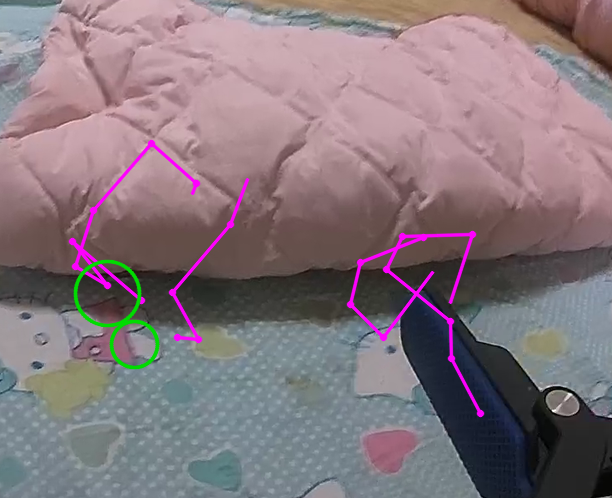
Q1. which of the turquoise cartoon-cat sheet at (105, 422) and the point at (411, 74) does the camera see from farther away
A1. The point at (411, 74) is further away.

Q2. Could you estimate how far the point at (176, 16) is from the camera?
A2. I'd estimate 37.7 centimetres.

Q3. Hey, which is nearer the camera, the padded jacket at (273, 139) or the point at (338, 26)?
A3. The padded jacket at (273, 139) is nearer the lens.

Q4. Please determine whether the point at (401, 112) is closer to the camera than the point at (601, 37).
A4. Yes

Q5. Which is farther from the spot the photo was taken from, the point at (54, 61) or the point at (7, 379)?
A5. The point at (54, 61) is the farther one.

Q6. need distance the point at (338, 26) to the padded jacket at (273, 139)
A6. It comes to 47.4 centimetres.

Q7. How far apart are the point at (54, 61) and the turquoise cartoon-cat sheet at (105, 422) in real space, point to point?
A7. 25.2 centimetres

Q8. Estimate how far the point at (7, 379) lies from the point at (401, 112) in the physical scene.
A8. Estimated: 30.4 centimetres.

